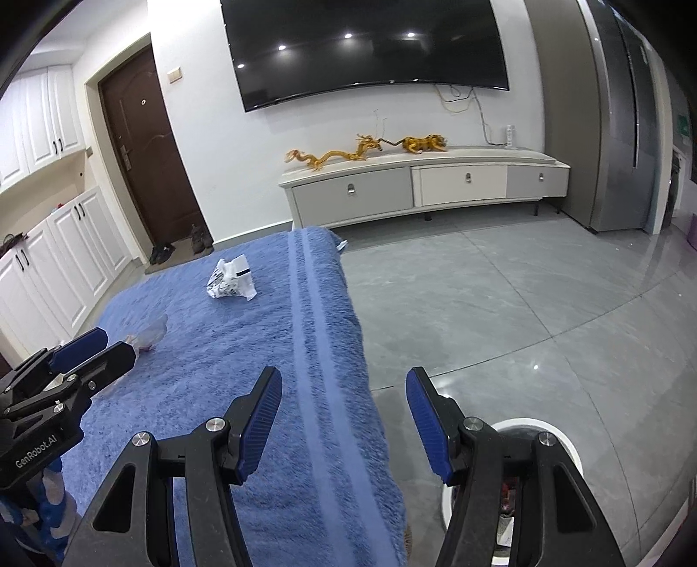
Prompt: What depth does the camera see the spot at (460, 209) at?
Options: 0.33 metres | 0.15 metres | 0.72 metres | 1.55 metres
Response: 1.55 metres

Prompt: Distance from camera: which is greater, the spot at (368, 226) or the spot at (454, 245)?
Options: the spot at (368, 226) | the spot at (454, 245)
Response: the spot at (368, 226)

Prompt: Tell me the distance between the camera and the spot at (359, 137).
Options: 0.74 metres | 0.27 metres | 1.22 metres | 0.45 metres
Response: 1.22 metres

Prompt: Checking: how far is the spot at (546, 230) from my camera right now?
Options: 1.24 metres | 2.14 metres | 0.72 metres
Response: 1.24 metres

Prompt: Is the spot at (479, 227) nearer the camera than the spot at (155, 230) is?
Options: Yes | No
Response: Yes

